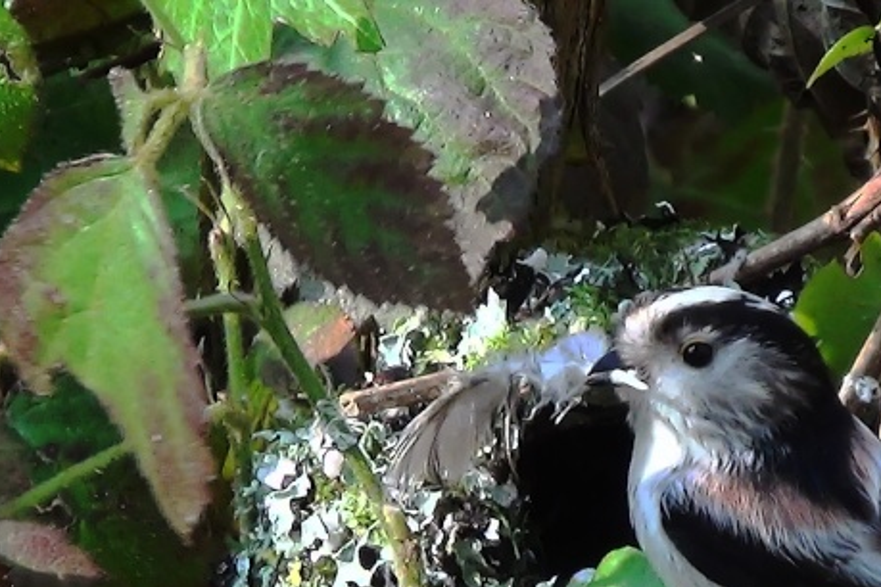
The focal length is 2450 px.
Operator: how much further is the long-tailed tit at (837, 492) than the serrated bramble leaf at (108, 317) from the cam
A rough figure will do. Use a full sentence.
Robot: The depth of the long-tailed tit at (837, 492) minus the depth of the serrated bramble leaf at (108, 317) comes out to 6 cm.
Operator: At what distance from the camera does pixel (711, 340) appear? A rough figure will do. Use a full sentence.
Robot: Seen from the camera, pixel (711, 340) lies at a depth of 33 cm.
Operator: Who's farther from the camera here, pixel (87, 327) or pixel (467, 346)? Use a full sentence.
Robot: Between pixel (467, 346) and pixel (87, 327), the one that lies farther from the camera is pixel (467, 346).
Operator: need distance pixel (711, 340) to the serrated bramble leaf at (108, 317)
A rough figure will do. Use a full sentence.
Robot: In the real scene, pixel (711, 340) and the serrated bramble leaf at (108, 317) are separated by 10 cm, point to point.
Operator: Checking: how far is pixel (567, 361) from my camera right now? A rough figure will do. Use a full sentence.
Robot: From the viewpoint of this photo, pixel (567, 361) is 34 cm away.
